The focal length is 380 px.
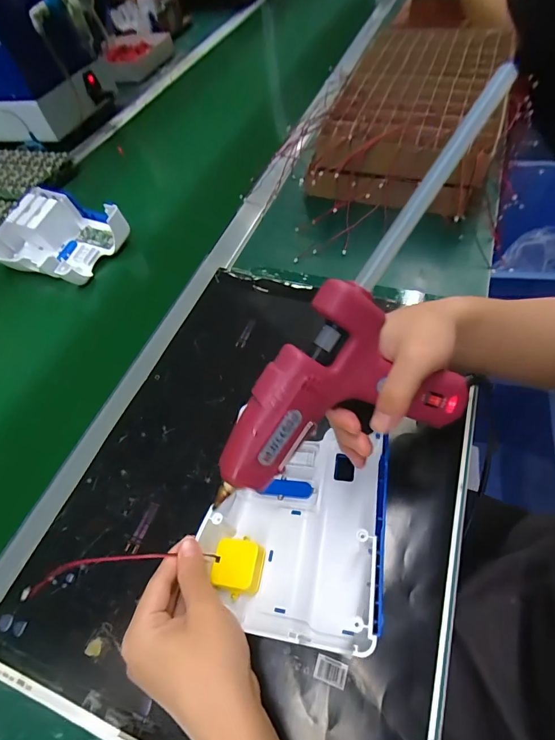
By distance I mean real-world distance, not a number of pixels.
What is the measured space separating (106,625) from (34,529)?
0.392 feet

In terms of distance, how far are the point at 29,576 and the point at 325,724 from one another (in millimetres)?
276

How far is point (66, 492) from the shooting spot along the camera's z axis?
0.381m

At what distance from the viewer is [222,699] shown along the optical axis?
208 millimetres

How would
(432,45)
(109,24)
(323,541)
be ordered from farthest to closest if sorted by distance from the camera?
(109,24), (432,45), (323,541)

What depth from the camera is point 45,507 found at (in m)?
0.373

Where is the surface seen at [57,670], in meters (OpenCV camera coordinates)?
(-0.174, 0.239, 0.293)

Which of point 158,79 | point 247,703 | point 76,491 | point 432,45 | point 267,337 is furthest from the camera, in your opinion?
point 158,79

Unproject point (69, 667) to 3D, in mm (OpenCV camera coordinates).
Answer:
(-165, 237, 293)

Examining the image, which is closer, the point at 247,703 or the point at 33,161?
the point at 247,703

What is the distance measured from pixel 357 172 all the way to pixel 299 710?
2.100ft

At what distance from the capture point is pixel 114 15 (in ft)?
4.019

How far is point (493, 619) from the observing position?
36.9cm

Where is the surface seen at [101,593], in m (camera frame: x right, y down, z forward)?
(-0.153, 0.196, 0.326)

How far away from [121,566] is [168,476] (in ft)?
0.292

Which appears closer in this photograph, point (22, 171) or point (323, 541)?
point (323, 541)

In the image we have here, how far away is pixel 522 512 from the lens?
49.9cm

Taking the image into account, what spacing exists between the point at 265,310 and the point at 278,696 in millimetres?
404

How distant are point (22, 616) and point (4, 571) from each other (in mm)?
47

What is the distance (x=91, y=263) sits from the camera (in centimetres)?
59.6

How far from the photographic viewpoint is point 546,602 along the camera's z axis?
1.055 ft

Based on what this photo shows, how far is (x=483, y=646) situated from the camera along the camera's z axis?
357 millimetres

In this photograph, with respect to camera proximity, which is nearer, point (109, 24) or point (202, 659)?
point (202, 659)
